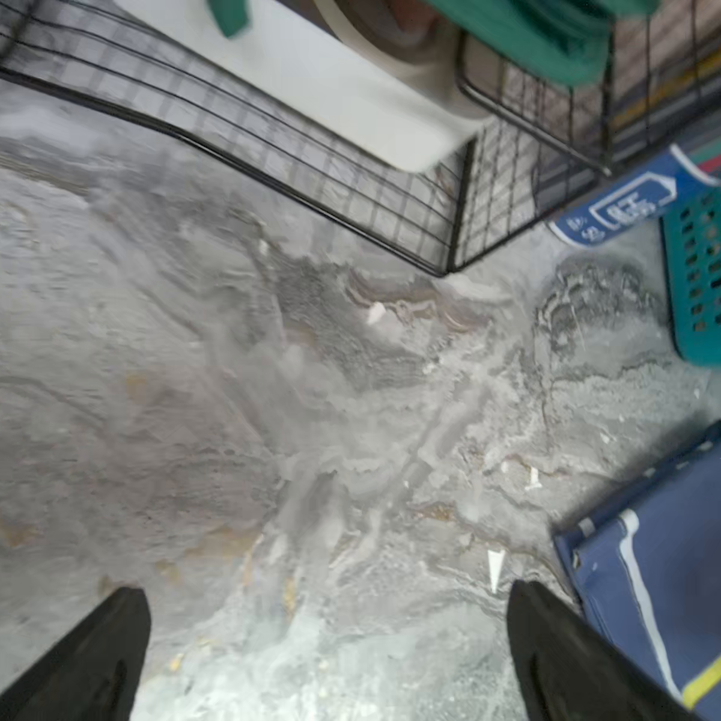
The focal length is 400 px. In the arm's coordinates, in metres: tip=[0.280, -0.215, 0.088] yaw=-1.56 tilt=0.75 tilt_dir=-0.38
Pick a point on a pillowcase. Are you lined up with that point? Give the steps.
Pillowcase: at (697, 587)
Going straight down, the gripper lands at: (267, 535)
Error right in the picture ≈ 0.247 m
Error up in the picture ≈ -0.039 m
Picture right, in the arm's axes = (cos(yaw), sin(yaw)) = (cos(-1.56), sin(-1.56)) = (0.011, -1.000)
Picture up, in the arm's axes = (-sin(yaw), cos(yaw)) = (1.000, 0.011)
Move = error right × picture right + error up × picture up = 0.247 × (0.011, -1.000) + (-0.039) × (1.000, 0.011) = (-0.036, -0.247) m
New position = tip + move = (0.280, -0.215) + (-0.036, -0.247) = (0.244, -0.462) m
Distance to move = √((-0.036)² + (-0.247)²) = 0.250 m
Lined up (within 0.02 m)? 0.250 ≥ 0.02, so no
